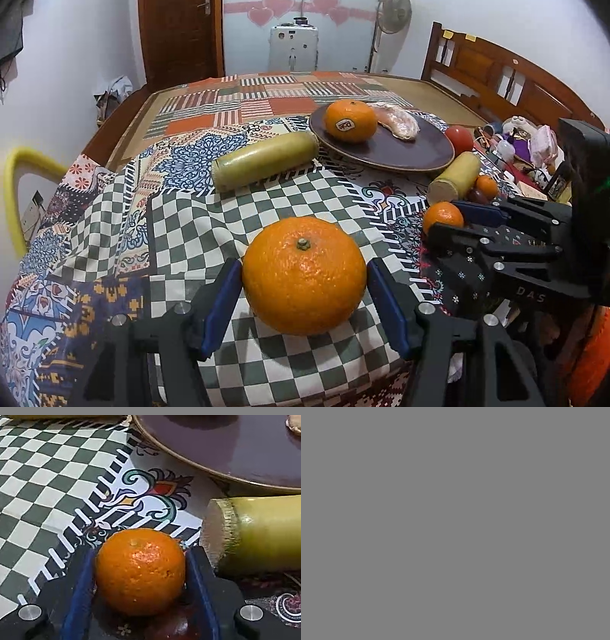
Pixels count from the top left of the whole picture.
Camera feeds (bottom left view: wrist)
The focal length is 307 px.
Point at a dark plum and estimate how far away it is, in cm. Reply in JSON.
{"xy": [171, 633], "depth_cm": 10.0}
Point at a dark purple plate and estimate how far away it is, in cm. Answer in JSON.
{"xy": [250, 446], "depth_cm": 19.2}
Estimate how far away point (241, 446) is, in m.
0.192
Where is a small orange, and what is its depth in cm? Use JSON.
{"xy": [140, 570], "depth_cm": 10.6}
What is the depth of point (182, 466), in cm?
19.4
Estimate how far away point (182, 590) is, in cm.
11.7
